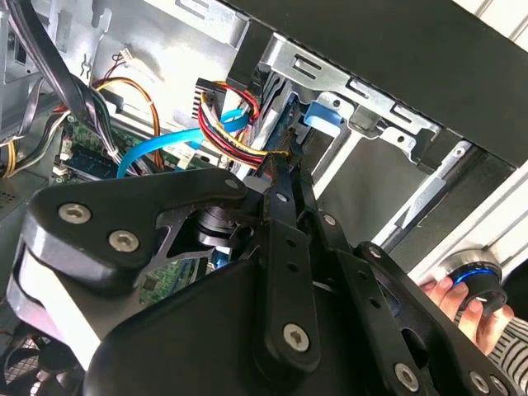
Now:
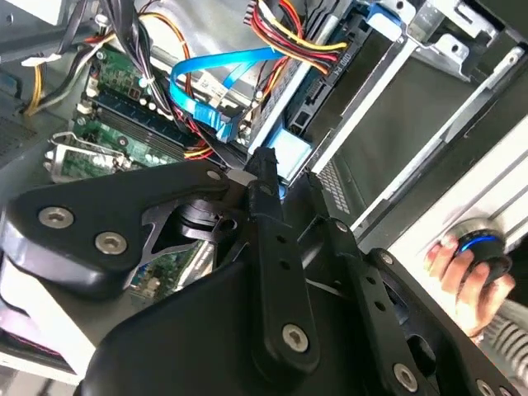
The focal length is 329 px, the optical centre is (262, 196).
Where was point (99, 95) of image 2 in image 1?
[72, 158]
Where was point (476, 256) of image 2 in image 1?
[471, 291]
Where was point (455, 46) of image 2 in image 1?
[401, 137]
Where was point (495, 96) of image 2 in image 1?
[447, 186]
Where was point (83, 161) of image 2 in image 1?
hidden
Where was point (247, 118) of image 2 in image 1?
hidden
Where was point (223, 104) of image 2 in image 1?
[198, 155]
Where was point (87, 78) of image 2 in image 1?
[61, 140]
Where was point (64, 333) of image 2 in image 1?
on the gripper
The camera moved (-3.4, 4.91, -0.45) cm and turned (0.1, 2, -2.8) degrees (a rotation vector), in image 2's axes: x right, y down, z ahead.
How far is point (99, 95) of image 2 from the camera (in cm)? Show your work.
Same point in image 1: (72, 158)
Lens distortion: small
Without the rotation = (72, 158) rotated by (-0.1, -2, 2.8) degrees = (59, 148)
Disparity in y = 148 - 95 = 53 px
Pixels from centre = 148 - 196 = -48 px
Depth = (focal length × move down - pixels from centre × move ahead) / disparity = (329 × 4.91 - (-48) × (-0.45)) / 53 = (1615.39 - 21.6) / 53 = 1593.79 / 53 = 30.1 cm
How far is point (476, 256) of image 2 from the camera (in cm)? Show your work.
Same point in image 1: (471, 291)
Lens distortion: small
Without the rotation = (471, 291) rotated by (-0.1, -2, 2.8) degrees = (451, 299)
Disparity in y = 299 - 256 = 43 px
Pixels from centre = 299 - 196 = 103 px
Depth = (focal length × move down - pixels from centre × move ahead) / disparity = (329 × 4.91 - 103 × (-0.45)) / 43 = (1615.39 - (-46.35)) / 43 = 1661.74 / 43 = 38.6 cm
